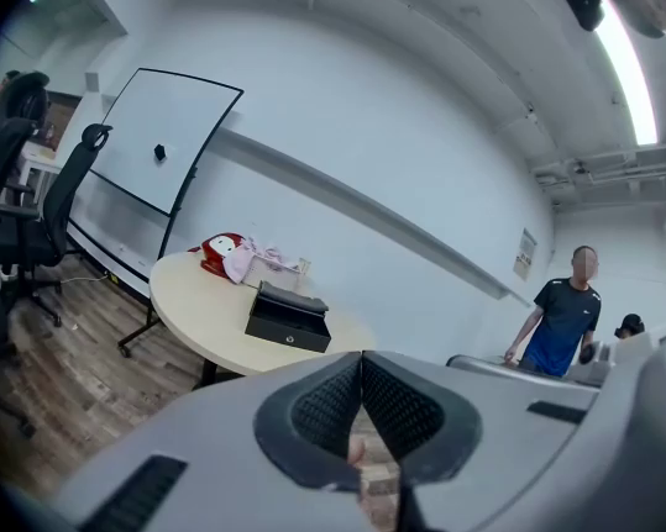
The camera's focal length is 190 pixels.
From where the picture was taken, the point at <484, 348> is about 167 centimeters away.
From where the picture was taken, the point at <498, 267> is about 140 centimeters away.
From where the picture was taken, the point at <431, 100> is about 114 centimeters away.
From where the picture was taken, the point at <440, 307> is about 151 centimeters away.
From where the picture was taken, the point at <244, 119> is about 103 centimeters away.
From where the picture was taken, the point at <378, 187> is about 119 centimeters away.
